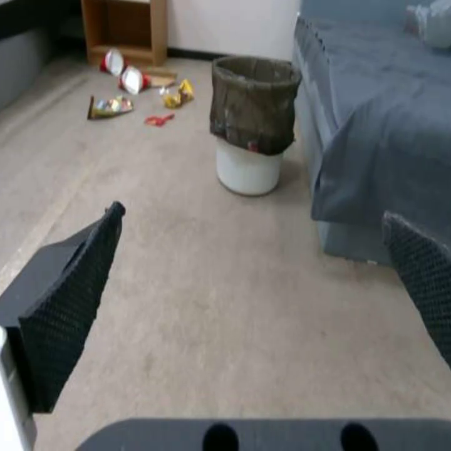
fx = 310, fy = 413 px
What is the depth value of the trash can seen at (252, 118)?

79.4 centimeters

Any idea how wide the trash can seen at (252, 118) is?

23.5 centimeters

